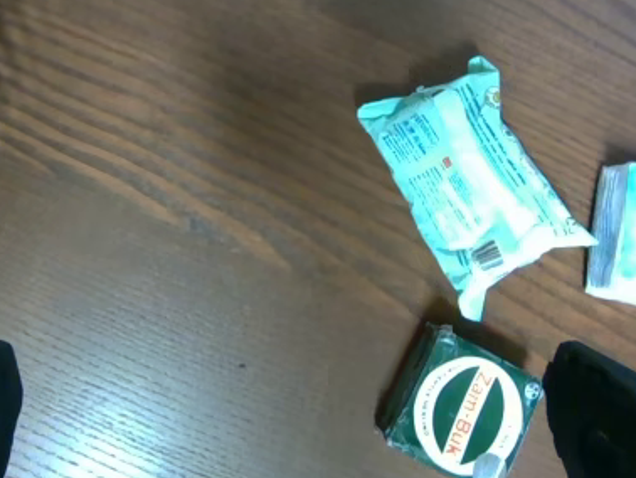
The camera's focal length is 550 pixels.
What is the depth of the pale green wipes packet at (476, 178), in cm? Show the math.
Physical size ~ 10.0 cm
Edge pixels: (428, 88), (522, 265)
Size in the image = sqrt((522 - 428)**2 + (265 - 88)**2) = 200 px
Depth = focal length * physical size / size in the image = 550 * 10.0 / 200 = 27.5 cm
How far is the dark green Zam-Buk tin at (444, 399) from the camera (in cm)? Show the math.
Physical size ~ 6.5 cm
Edge pixels: (400, 377), (522, 438)
Size in the image = sqrt((522 - 400)**2 + (438 - 377)**2) = 136 px
Depth = focal length * physical size / size in the image = 550 * 6.5 / 136 = 26.3 cm
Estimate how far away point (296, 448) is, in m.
0.281
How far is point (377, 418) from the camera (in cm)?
28.7
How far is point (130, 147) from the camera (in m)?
0.295
